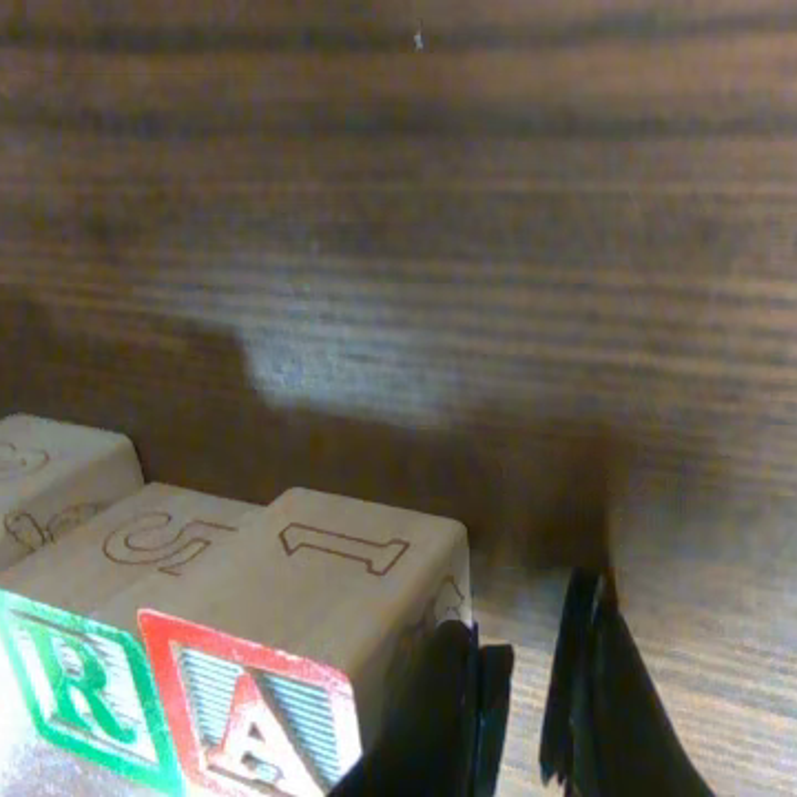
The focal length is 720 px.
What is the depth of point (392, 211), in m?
0.086
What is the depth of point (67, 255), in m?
0.110
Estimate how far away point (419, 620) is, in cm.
8.9
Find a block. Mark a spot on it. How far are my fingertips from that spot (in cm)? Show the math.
Where the fingertips would meet: pixel (479, 661), depth ≈ 9.5 cm
Block: pixel (282, 643), depth ≈ 8.1 cm
Ahead = object depth − fingertip depth = 8.1 − 9.5 = -1.4 cm
Right of the fingertips ≈ -2.2 cm
Down from the fingertips ≈ -0.7 cm
Distance = √(ahead² + right² + down²) = √((-1.4)² + (-2.2)² + (-0.7)²) = 2.7 cm
